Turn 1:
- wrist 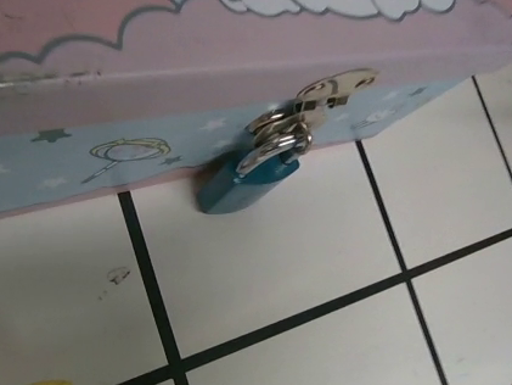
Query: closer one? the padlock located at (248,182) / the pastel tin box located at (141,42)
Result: The pastel tin box
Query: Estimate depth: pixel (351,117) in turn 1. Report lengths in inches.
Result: ~6.0 in
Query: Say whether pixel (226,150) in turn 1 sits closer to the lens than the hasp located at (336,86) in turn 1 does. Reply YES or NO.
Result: NO
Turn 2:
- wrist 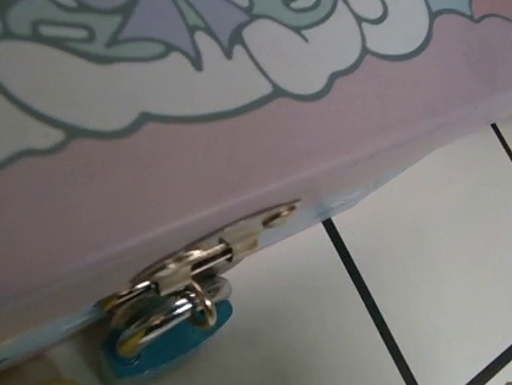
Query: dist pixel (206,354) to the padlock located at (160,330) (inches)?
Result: ~0.9 in
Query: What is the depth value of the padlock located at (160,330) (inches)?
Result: ~3.7 in
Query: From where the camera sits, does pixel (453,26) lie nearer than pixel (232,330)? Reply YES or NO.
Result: YES
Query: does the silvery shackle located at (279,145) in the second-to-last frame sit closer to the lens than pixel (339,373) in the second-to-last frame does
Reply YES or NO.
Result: YES
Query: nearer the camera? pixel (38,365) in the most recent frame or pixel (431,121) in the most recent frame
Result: Pixel (431,121) in the most recent frame
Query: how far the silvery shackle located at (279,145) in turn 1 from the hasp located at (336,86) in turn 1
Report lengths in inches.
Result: ~0.9 in
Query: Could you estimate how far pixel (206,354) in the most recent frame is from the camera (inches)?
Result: ~4.4 in
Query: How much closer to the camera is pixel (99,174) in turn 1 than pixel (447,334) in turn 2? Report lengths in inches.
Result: 0.9 in
